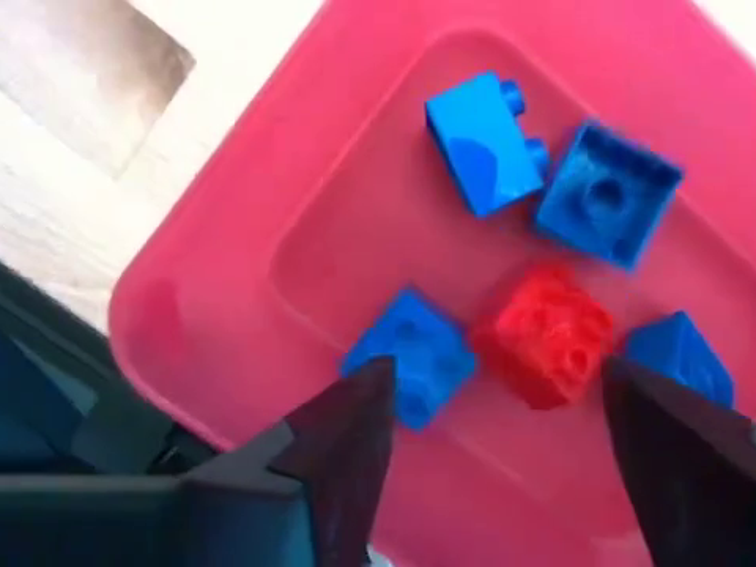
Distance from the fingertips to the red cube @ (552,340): forty millimetres.
